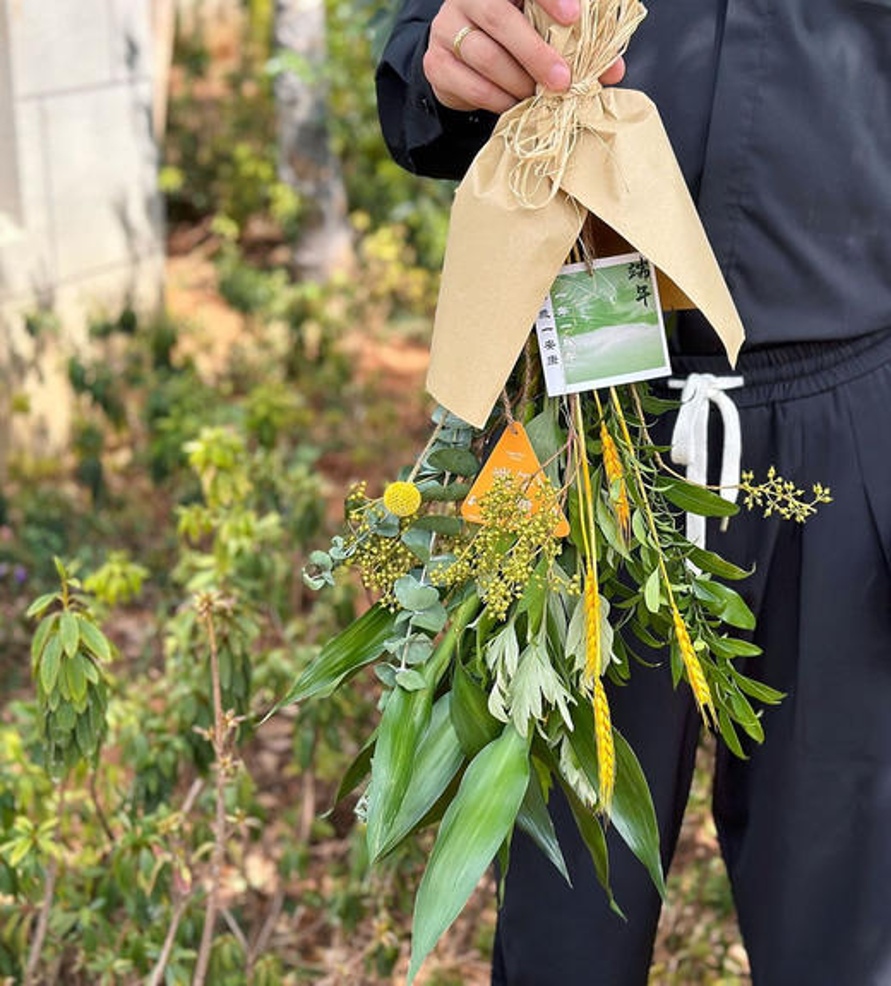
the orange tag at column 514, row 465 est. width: 0.06 m
